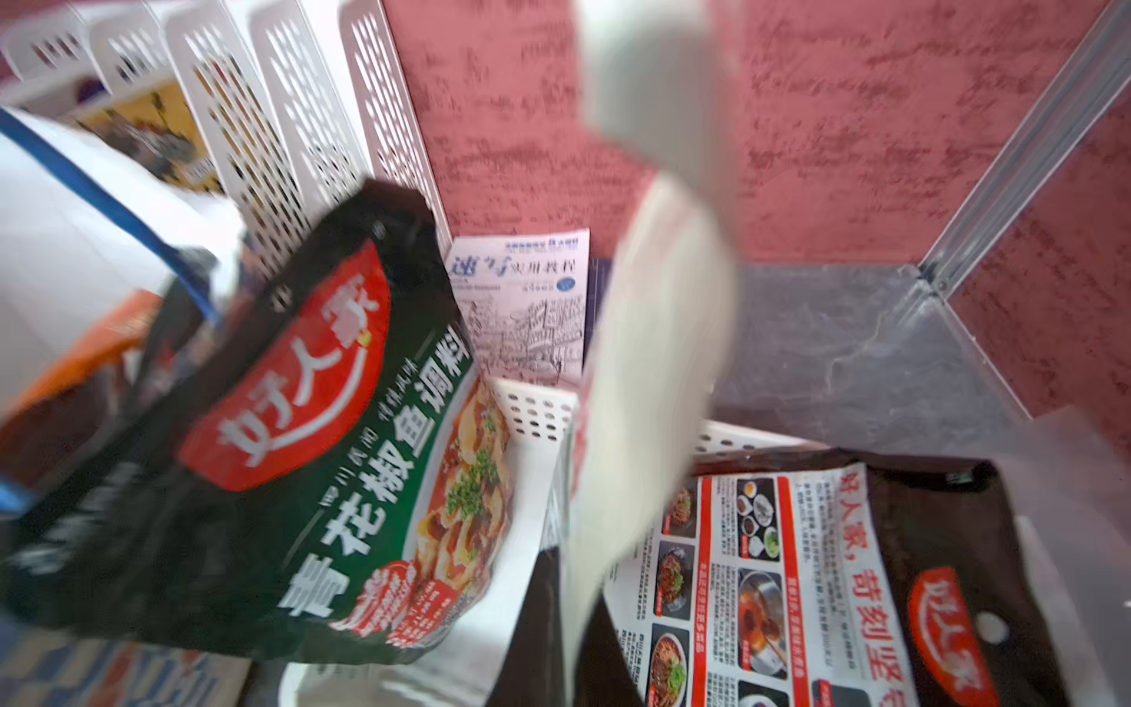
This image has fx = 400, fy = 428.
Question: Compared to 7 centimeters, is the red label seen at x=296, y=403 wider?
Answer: no

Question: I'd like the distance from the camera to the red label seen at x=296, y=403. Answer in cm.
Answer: 15.8

